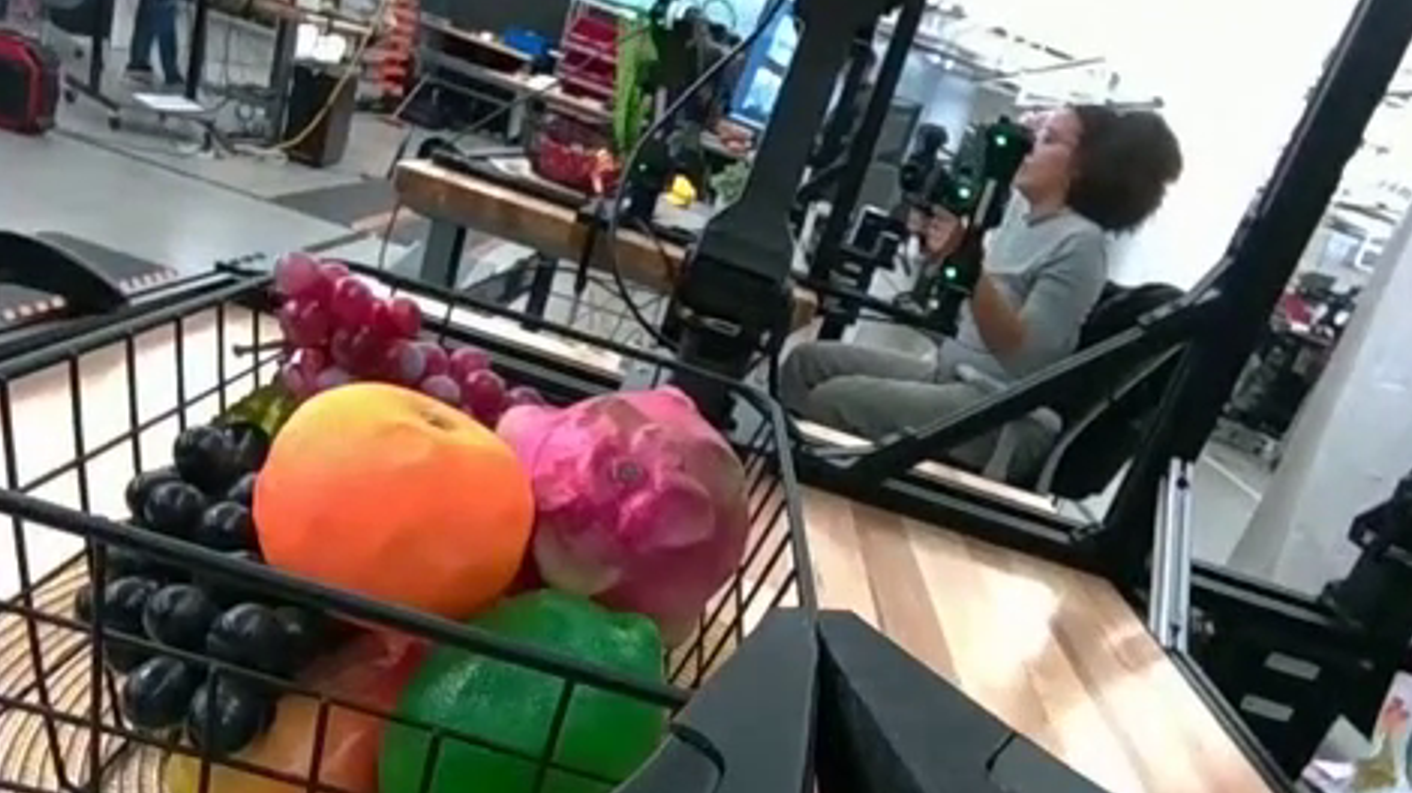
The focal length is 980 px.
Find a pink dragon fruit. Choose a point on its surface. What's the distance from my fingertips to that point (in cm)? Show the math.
Where the fingertips would meet: at (829, 658), depth ≈ 11.0 cm
Pink dragon fruit: at (629, 461), depth ≈ 29.9 cm
Forward = object depth - fingertip depth = 29.9 - 11.0 = 18.9 cm
Right of the fingertips ≈ -4.4 cm
Down from the fingertips ≈ -2.7 cm
Distance = sqrt(forward^2 + right^2 + down^2) = sqrt(18.9^2 + (-4.4)^2 + (-2.7)^2) = 19.6 cm
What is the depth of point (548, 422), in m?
0.319
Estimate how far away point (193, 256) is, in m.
3.253
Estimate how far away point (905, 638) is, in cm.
57.0
